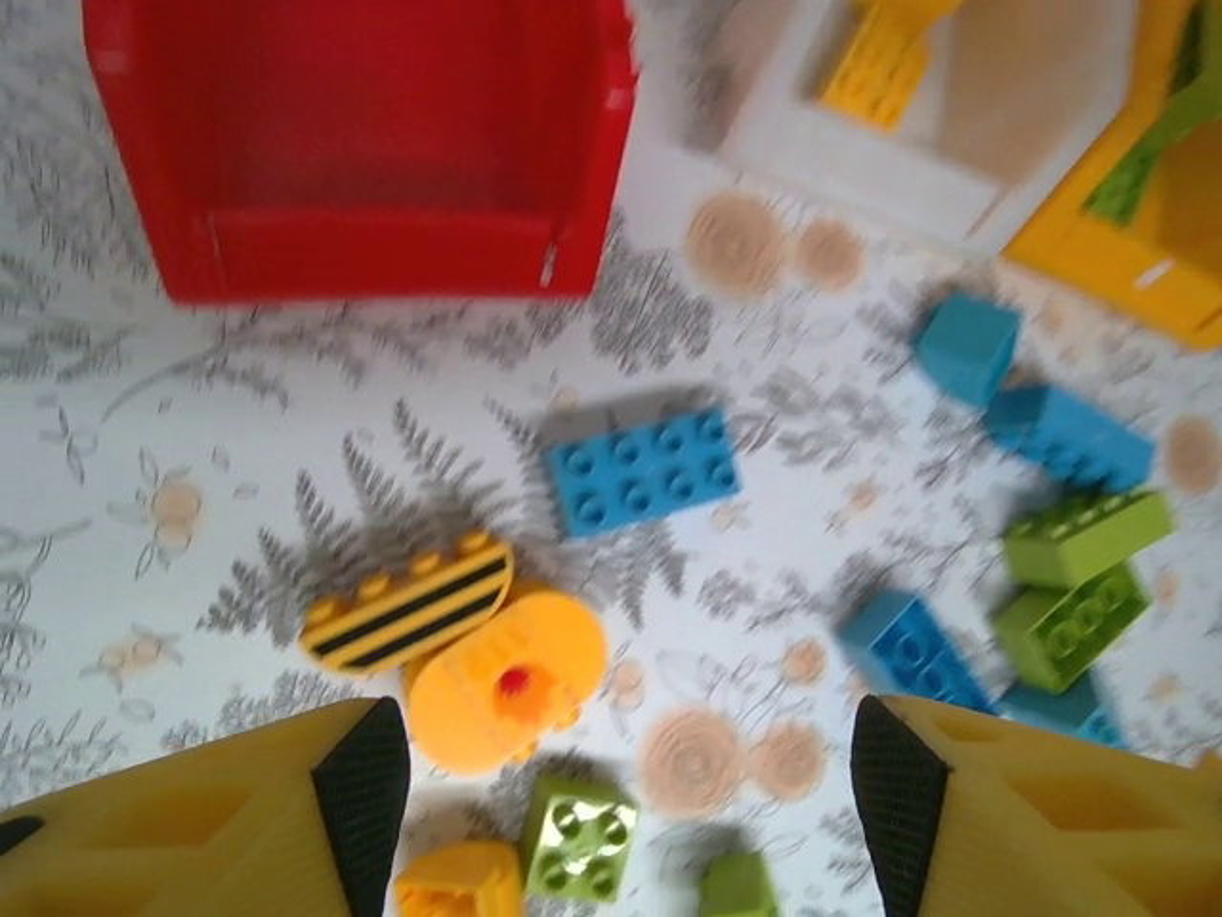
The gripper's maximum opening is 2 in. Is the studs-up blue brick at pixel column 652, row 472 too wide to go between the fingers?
no
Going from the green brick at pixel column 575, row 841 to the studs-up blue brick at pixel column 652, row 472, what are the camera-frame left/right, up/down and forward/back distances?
right by 1.0 in, up by 4.6 in, forward by 0.6 in
